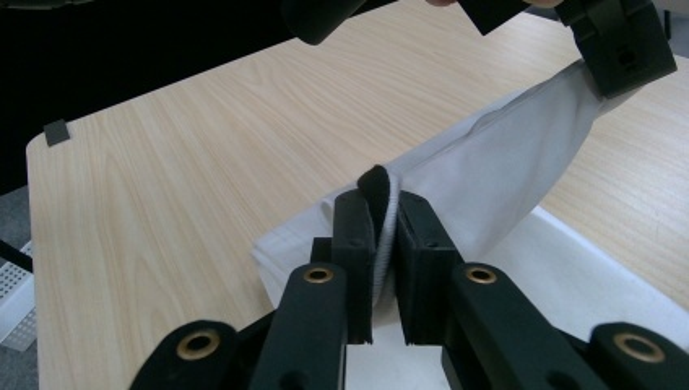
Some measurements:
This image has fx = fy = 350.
### Depth to the fabric at <489, 171>, please.
About 11.8 centimeters.

### Depth to the surface at <413, 257>, please.
About 7.6 centimeters.

### Depth to the surface at <56, 309>, please.
About 22.7 centimeters.

### Depth to the surface at <442, 307>, please.
About 7.7 centimeters.

### Depth to the surface at <619, 57>, please.
About 13.3 centimeters.

### Depth to the surface at <392, 36>, please.
About 45.8 centimeters.

### Compare the surface at <23, 251> with the surface at <600, 121>: which one is closer to the camera?
That would be the surface at <600, 121>.

### If you measured straight from the surface at <392, 36> to the fabric at <489, 171> with a ruler, what would you get?
Roughly 39.4 centimeters in a straight line.

